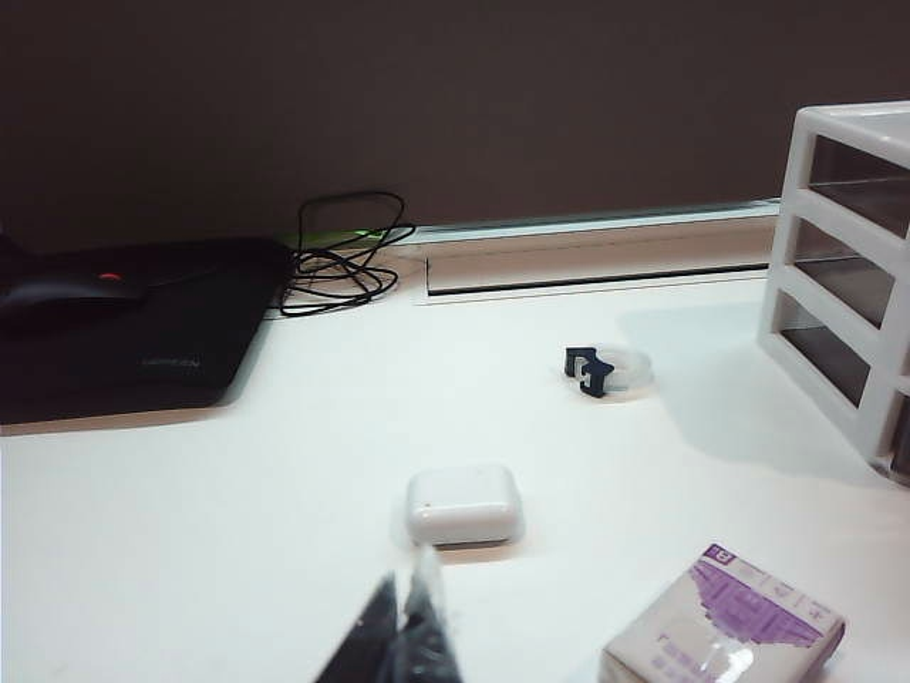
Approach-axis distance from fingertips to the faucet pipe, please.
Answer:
This photo doesn't show any faucet pipe.
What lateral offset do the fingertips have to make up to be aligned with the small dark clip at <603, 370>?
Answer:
94 mm right, approximately.
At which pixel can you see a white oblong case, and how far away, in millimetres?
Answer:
<464, 505>, 306 mm
